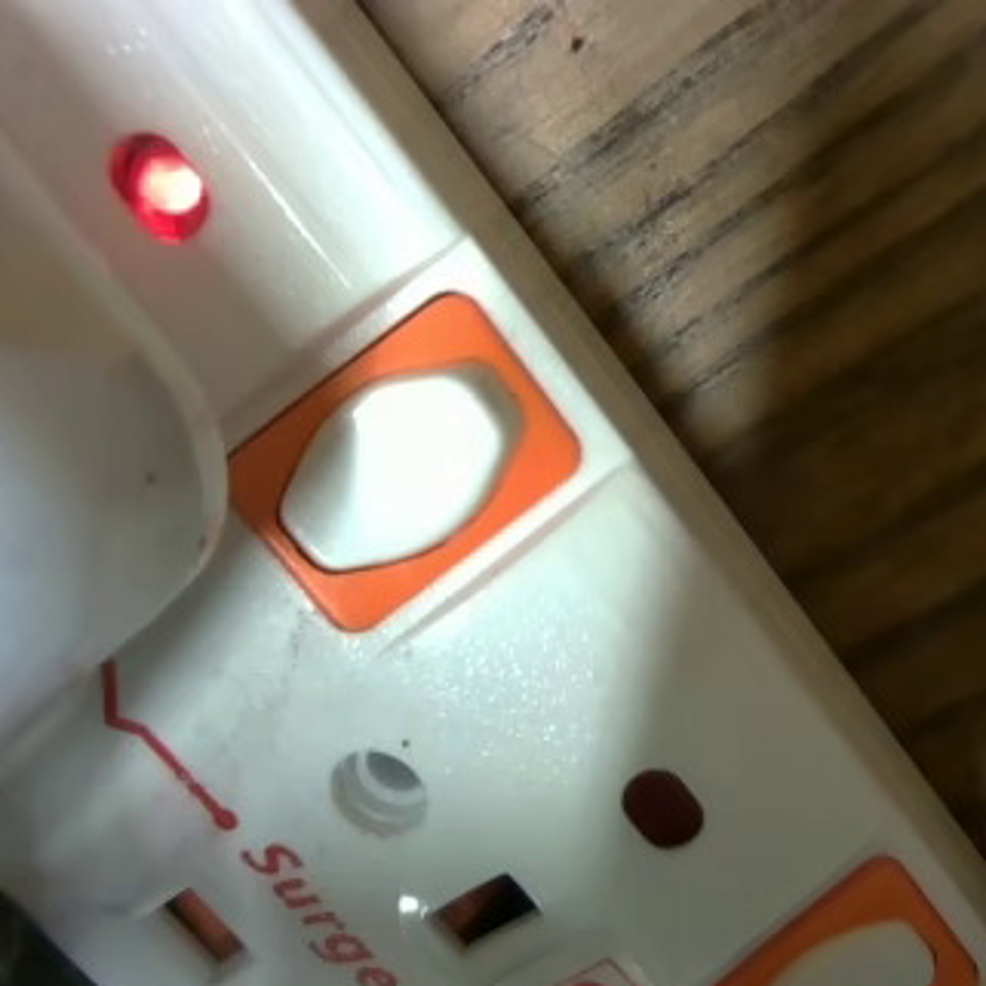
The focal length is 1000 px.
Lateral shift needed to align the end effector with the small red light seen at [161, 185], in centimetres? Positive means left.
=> 3.0
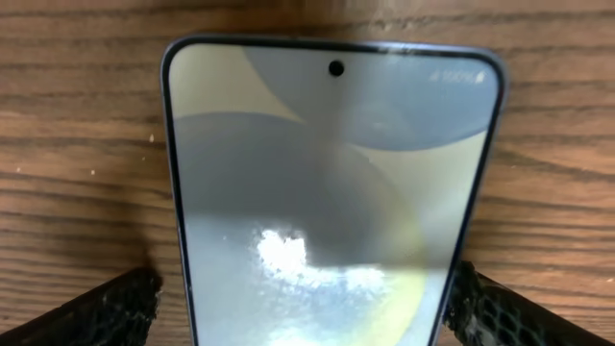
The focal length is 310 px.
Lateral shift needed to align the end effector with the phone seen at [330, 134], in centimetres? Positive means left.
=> -0.6
